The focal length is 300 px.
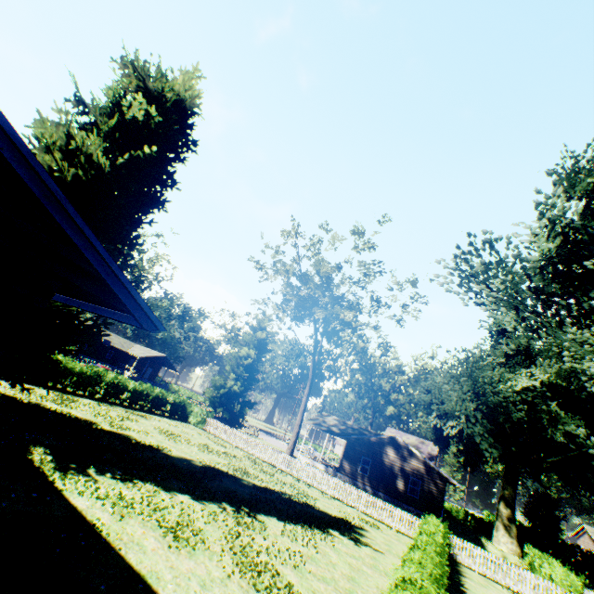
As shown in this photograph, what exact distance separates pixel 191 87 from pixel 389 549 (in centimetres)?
2769

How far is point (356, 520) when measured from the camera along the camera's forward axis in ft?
63.4

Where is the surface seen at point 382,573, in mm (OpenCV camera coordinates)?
(3505, 11272, 12125)

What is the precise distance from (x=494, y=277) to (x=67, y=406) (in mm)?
24904

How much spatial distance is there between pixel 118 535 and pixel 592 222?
18.4m

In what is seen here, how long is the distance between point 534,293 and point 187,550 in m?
14.3

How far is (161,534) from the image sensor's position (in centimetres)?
827

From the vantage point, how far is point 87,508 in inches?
317

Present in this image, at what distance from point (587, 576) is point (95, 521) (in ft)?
197

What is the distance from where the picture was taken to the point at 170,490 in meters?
11.6

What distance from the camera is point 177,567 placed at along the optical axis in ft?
23.4

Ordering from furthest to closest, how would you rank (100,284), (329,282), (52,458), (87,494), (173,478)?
1. (329,282)
2. (173,478)
3. (52,458)
4. (87,494)
5. (100,284)

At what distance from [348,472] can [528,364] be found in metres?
22.9

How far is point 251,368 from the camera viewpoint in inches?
1555

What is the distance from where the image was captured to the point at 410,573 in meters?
7.37

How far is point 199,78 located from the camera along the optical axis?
16.8m

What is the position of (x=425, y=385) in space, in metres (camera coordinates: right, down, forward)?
(15.92, 10.98, 36.78)

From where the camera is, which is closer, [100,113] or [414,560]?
[414,560]

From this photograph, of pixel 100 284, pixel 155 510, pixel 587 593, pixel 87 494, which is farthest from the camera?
pixel 587 593

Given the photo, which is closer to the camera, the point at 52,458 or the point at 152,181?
the point at 52,458

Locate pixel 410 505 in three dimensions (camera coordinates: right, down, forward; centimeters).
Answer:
(1091, 1999, 2850)

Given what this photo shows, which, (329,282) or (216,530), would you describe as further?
(329,282)

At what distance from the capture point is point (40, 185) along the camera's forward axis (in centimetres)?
319
